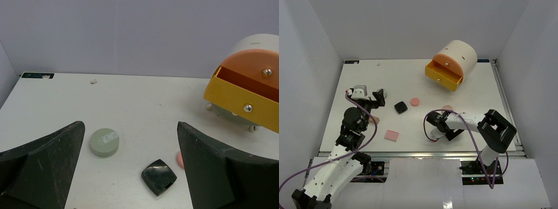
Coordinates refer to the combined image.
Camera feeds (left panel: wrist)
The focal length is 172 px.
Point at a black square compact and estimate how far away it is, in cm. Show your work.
Pixel: (159, 176)
Opposite edges: (149, 165), (168, 187)
Apparent span = √((168 - 149)² + (187 - 165)²) = 29 px
Real span ≈ 6.5 cm
Distance = focal length · real span / apparent span = 172 · 6.5 / 29 = 38.6 cm
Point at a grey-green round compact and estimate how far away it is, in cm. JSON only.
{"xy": [104, 141], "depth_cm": 44.3}
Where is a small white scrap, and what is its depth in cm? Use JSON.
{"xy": [93, 81], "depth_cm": 65.3}
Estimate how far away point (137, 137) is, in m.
0.50
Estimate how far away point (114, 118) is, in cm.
53.8
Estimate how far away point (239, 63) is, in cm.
46.1
